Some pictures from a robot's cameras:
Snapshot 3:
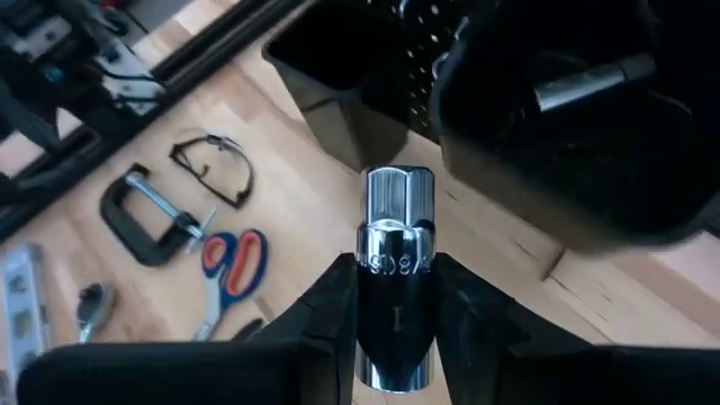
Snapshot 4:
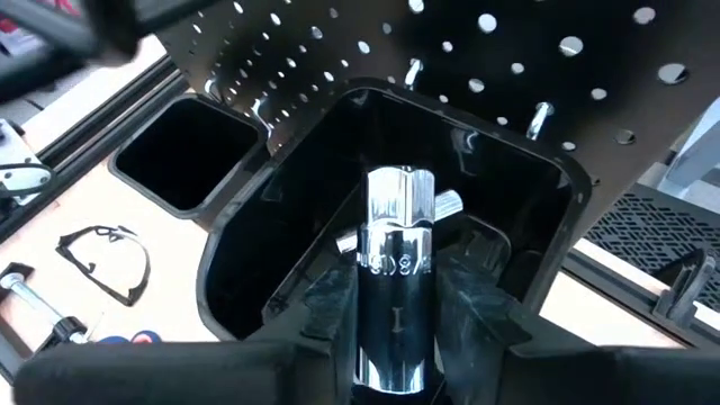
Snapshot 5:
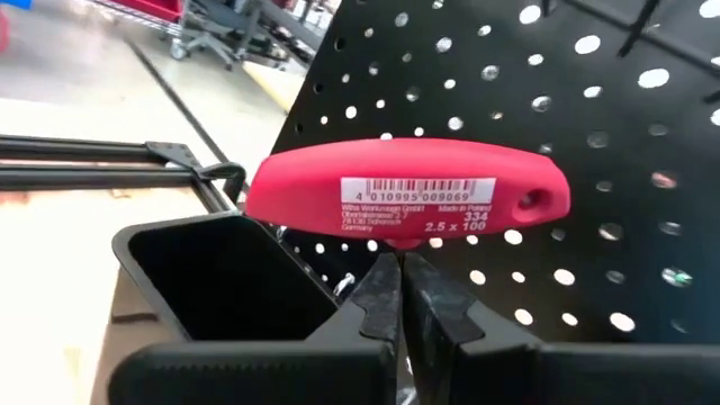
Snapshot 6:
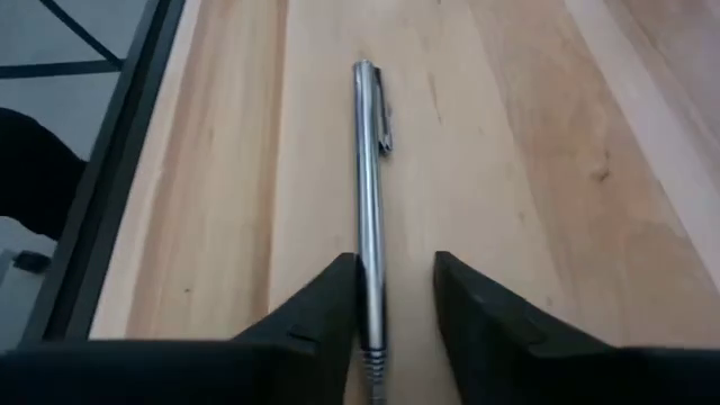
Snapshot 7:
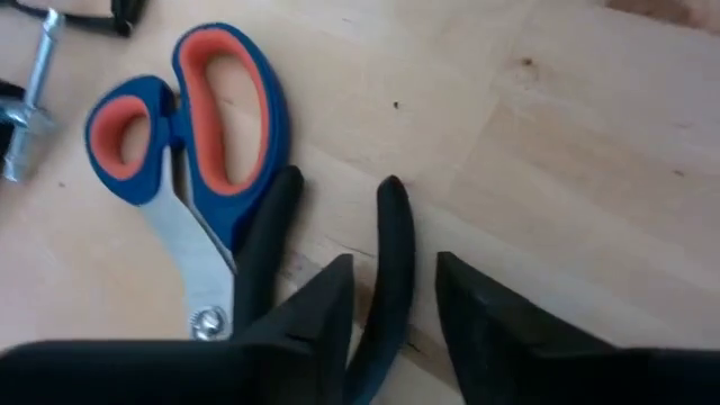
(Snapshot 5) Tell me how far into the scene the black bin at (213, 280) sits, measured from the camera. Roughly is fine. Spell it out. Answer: two hundred seventeen millimetres
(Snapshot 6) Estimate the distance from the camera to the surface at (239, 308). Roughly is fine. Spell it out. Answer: ninety millimetres
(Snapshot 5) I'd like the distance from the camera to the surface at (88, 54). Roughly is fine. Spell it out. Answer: two thousand two hundred eighty-two millimetres
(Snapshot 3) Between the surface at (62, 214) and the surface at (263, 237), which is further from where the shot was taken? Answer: the surface at (62, 214)
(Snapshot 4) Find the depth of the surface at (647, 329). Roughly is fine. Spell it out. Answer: three hundred seventeen millimetres
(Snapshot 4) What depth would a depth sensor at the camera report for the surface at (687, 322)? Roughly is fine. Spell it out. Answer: three hundred two millimetres
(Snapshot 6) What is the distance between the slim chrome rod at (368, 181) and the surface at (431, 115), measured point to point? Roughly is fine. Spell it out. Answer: thirty-four millimetres
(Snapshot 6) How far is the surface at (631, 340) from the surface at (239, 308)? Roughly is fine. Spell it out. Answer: ninety-six millimetres
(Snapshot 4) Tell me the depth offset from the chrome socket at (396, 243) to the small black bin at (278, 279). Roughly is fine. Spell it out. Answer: sixty-five millimetres
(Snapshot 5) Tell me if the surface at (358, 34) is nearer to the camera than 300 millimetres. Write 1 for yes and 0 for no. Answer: 1
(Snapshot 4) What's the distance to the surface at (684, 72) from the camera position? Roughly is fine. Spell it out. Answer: ninety-two millimetres
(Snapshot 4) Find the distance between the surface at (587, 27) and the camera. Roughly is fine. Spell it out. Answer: ninety-seven millimetres
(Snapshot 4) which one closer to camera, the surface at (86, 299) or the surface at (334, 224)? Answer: the surface at (334, 224)
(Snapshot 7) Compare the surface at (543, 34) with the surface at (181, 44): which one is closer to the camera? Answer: the surface at (543, 34)
